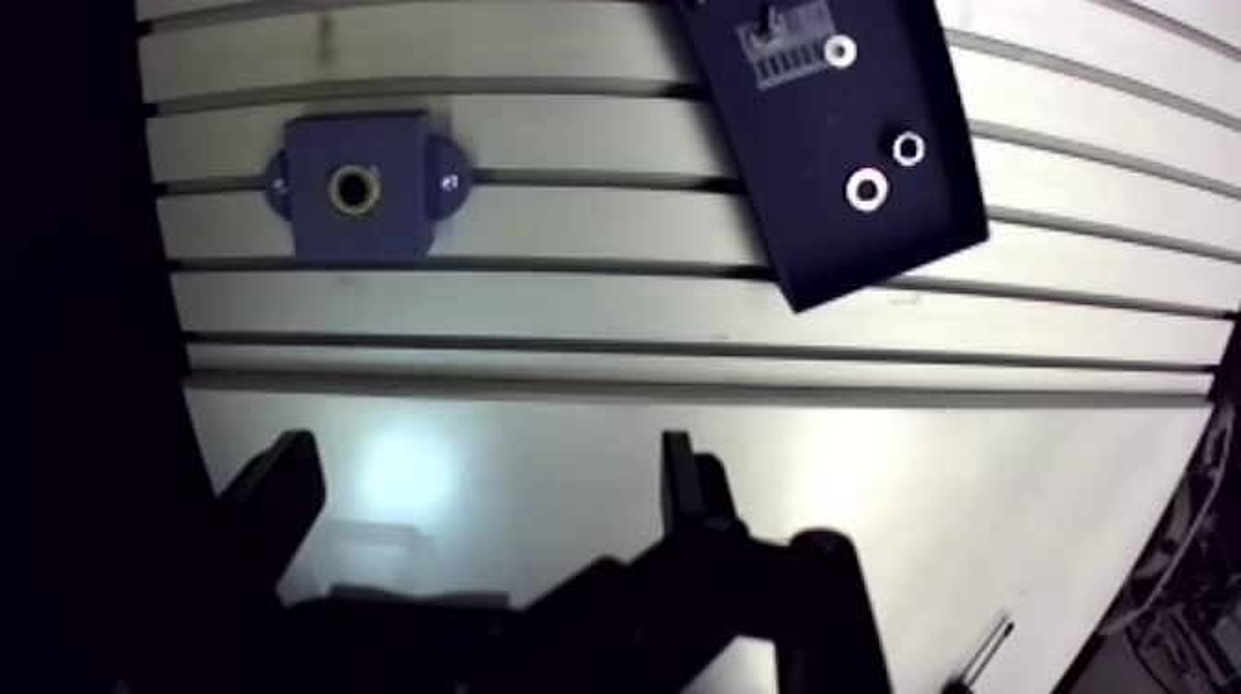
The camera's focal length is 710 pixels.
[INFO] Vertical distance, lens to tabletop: 14.6in
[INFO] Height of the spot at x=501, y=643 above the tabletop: 12.1in
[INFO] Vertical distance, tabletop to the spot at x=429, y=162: 0.8in
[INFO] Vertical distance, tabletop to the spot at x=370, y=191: 1.0in
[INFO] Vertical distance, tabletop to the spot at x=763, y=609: 11.2in
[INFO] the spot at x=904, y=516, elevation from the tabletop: 0.0in
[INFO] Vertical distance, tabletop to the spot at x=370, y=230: 0.9in
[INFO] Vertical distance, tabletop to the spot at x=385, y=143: 1.0in
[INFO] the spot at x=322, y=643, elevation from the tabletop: 12.1in
